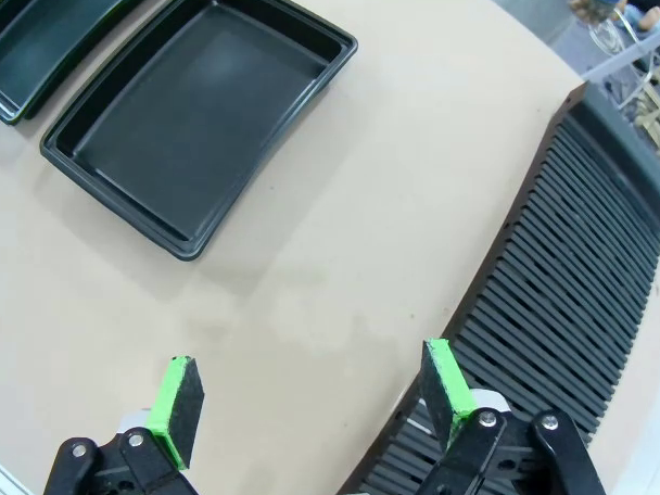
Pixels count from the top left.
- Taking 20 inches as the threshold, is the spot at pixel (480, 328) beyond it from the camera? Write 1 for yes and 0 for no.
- 0
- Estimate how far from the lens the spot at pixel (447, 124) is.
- 28.9 centimeters.
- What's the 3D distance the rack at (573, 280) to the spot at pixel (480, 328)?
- 9.7 centimeters.
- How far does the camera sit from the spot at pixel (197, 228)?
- 23.9 centimeters.
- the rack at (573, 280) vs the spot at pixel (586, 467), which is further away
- The rack at (573, 280).
